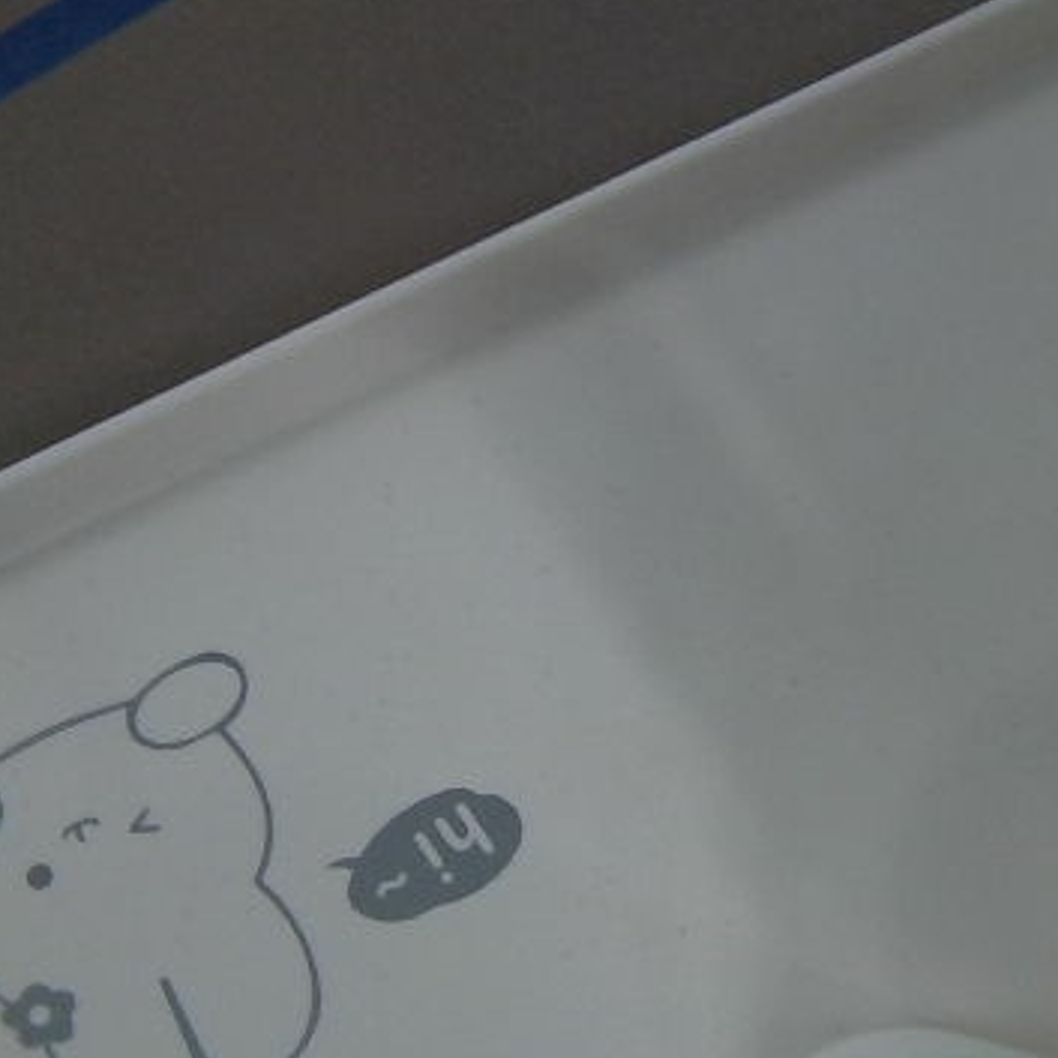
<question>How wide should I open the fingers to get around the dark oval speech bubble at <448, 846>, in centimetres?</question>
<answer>1.6 cm wide.</answer>
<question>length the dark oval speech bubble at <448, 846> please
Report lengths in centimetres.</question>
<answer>My estimate is 2.8 cm.</answer>
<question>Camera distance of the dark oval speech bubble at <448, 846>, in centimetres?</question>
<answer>The dark oval speech bubble at <448, 846> sits about 21.4 cm away.</answer>
